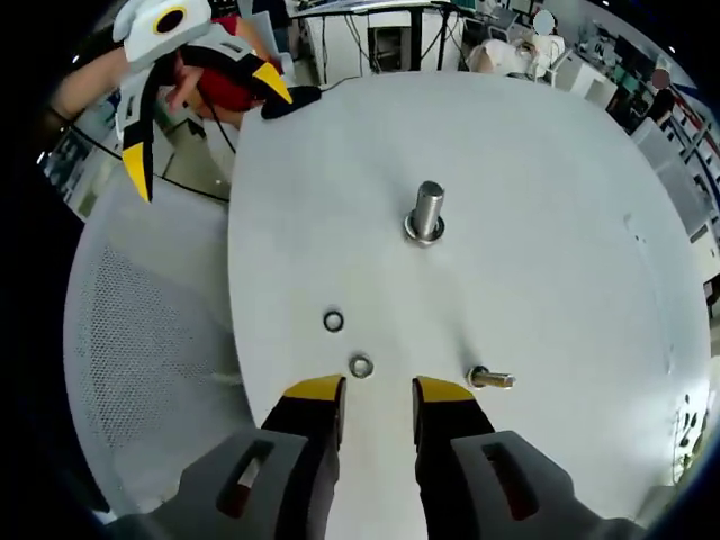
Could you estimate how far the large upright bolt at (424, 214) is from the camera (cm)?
Roughly 17.6 cm.
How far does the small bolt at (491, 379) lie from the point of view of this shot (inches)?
Roughly 5.2 in.
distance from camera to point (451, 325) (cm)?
Roughly 18.9 cm.
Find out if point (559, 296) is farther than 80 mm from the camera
Yep.
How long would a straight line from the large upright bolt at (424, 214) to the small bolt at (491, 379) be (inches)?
Roughly 5.1 in.
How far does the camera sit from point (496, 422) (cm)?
Roughly 15.4 cm.
